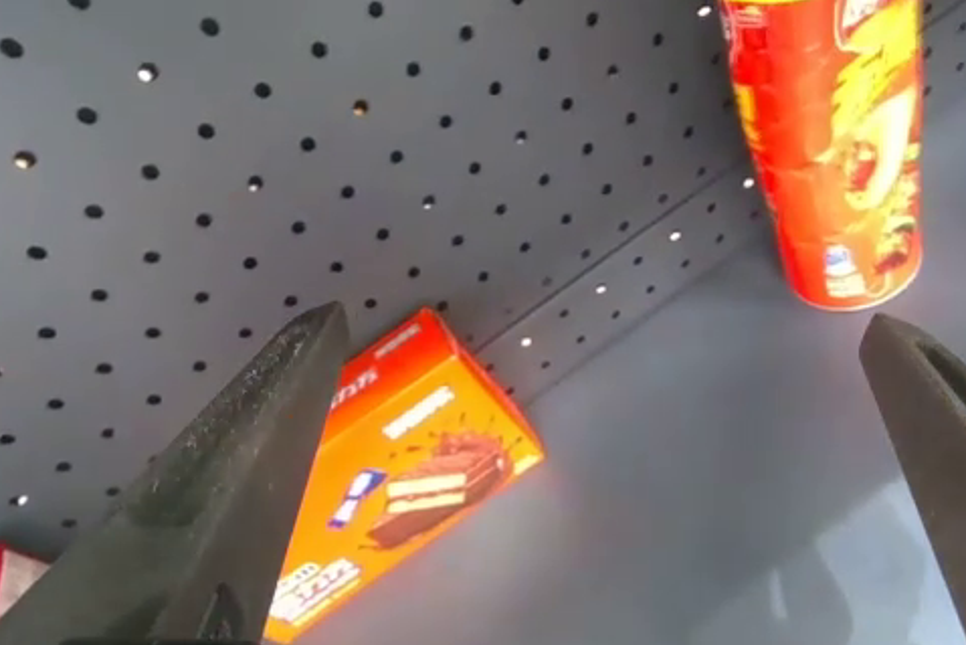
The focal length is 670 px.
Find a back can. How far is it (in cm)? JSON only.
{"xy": [825, 140], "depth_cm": 25.9}
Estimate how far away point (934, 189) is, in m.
0.369
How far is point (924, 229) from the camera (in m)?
0.355
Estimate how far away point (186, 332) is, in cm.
27.2
